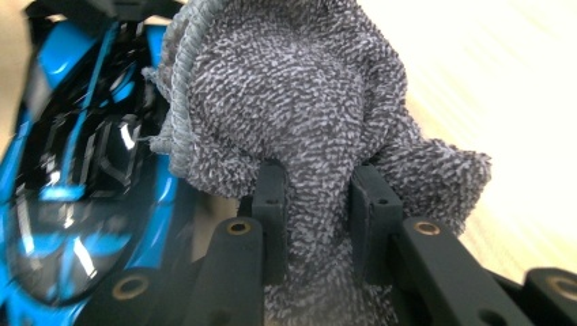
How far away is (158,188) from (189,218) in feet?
0.052

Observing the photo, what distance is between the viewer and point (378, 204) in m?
0.065

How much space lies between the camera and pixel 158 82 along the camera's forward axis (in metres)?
0.090

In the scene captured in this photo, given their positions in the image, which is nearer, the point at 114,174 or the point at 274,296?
the point at 274,296

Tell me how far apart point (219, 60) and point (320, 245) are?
0.054 metres

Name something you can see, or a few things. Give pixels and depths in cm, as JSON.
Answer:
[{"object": "grey cloth", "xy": [300, 102], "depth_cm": 7.5}]

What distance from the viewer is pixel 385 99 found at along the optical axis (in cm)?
8.3

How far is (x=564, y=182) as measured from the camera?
144 mm

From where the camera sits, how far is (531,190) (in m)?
0.141

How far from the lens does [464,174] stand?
7.4cm

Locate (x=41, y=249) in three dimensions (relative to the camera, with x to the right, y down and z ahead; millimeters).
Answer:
(-75, 27, 90)

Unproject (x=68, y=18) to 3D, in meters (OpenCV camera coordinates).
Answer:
(-0.087, -0.057, 0.116)

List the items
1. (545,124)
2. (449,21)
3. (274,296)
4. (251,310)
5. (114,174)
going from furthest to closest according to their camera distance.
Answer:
(449,21)
(545,124)
(114,174)
(274,296)
(251,310)

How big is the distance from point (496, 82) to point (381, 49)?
4.88 inches

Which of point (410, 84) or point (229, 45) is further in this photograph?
point (410, 84)

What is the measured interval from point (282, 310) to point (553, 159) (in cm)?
15.9

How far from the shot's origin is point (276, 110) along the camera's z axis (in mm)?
76

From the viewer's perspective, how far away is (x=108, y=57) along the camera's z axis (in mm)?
115
